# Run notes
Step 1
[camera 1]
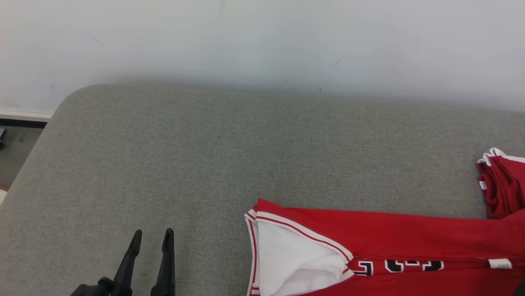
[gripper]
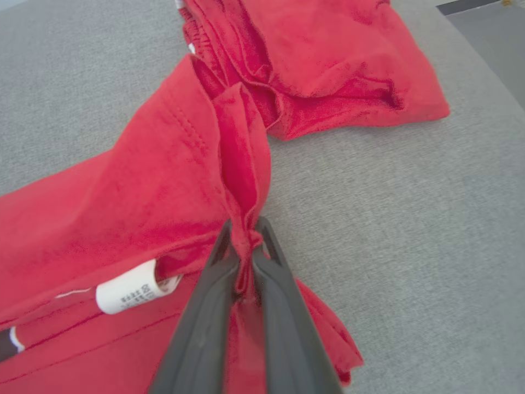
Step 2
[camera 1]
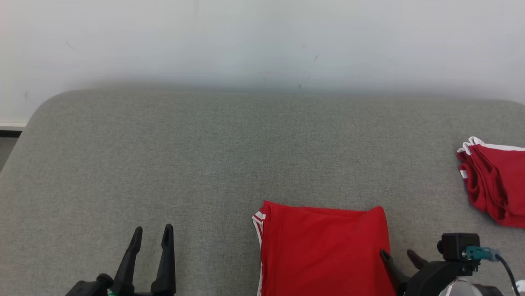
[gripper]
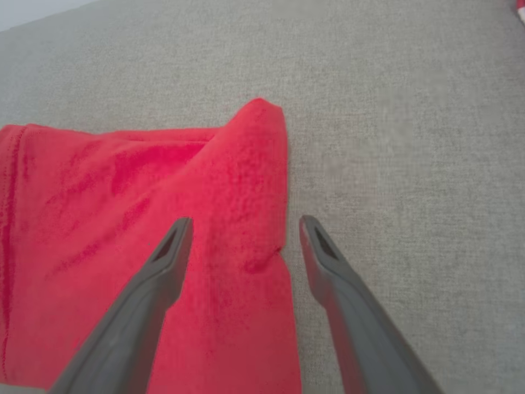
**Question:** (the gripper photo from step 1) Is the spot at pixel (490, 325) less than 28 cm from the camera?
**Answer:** Yes

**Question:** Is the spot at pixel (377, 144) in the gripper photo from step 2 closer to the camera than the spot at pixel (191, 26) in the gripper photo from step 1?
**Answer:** Yes

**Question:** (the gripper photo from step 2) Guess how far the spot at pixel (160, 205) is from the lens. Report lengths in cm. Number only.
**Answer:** 17.0

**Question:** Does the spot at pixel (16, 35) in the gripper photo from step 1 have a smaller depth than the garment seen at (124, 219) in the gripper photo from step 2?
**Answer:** No

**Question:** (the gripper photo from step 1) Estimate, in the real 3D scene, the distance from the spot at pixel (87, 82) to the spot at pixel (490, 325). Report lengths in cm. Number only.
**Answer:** 31.5

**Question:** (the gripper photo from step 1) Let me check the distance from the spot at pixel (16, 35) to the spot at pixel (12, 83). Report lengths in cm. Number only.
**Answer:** 6.7

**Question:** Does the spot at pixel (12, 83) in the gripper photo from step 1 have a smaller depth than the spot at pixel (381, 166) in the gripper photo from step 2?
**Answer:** No

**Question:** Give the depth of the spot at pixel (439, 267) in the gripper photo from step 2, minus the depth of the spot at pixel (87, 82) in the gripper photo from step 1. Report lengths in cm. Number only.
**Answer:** -6.8

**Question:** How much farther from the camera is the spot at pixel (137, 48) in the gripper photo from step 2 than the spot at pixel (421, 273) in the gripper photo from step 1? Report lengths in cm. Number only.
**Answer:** 10.5

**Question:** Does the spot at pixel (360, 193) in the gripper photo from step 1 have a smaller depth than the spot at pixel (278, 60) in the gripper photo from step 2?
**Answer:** Yes

